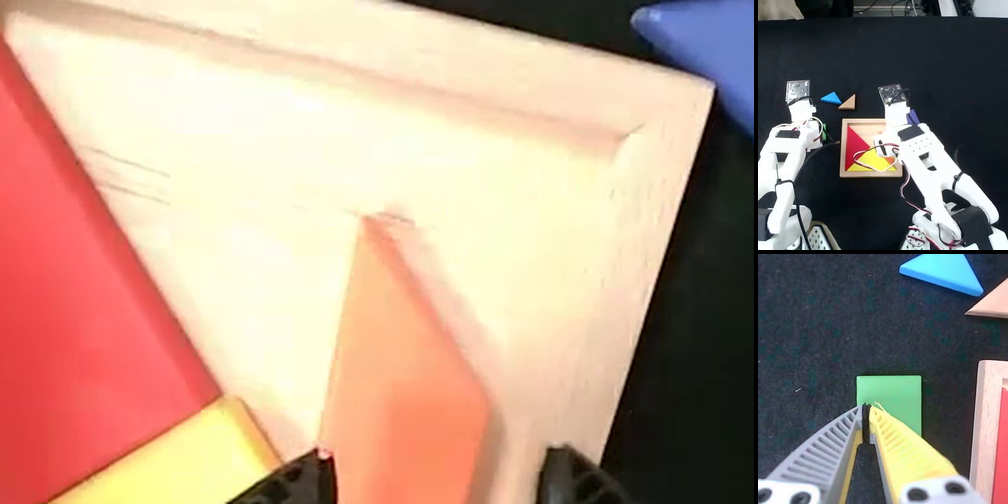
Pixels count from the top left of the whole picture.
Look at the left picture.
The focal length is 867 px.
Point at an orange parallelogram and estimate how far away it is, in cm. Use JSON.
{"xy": [406, 418], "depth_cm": 14.4}
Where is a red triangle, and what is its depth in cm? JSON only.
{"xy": [14, 344], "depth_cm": 14.5}
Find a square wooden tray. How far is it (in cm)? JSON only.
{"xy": [301, 16], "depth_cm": 13.3}
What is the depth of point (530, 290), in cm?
13.9
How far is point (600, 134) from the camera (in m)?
0.134
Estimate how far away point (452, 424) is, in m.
0.144
